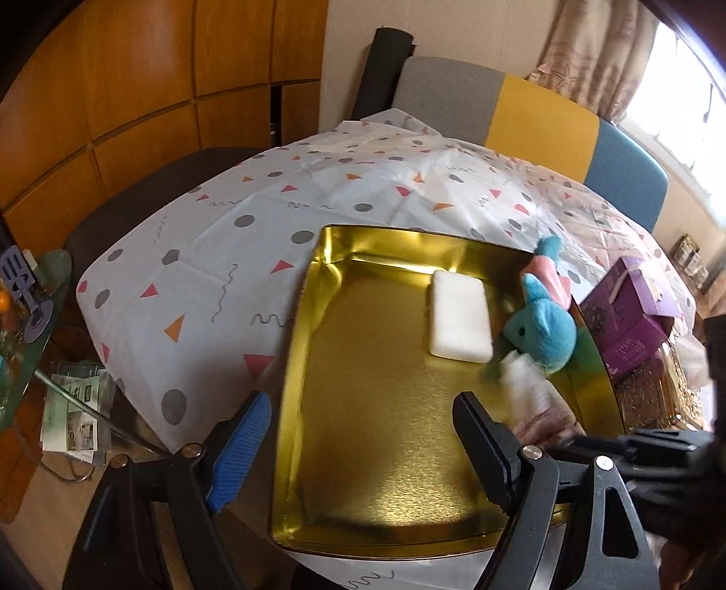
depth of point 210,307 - 0.260 meters.
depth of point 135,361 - 0.210 meters.
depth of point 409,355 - 0.243 meters.
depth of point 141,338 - 0.225 meters.
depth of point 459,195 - 0.424 meters.
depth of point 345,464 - 0.179 meters.
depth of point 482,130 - 0.741 meters.
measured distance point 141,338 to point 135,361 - 0.026 meters.
